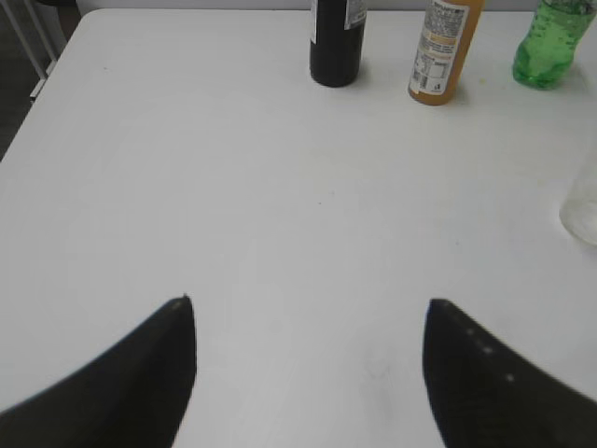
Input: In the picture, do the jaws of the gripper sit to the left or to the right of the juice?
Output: left
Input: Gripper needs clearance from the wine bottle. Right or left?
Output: left
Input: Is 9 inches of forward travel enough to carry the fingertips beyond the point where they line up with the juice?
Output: no
